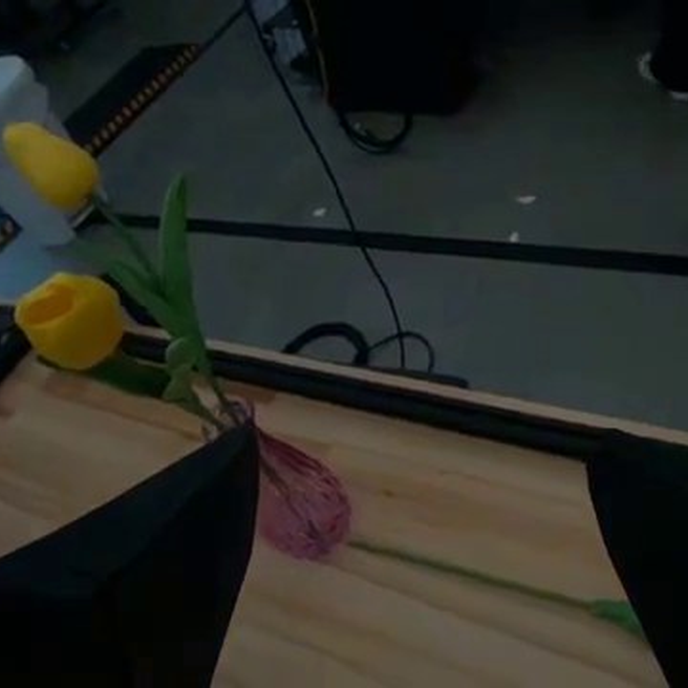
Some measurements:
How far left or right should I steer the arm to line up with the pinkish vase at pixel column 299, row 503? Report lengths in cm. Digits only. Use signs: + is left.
+6.2

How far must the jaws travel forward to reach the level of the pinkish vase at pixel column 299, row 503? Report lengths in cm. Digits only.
27.3

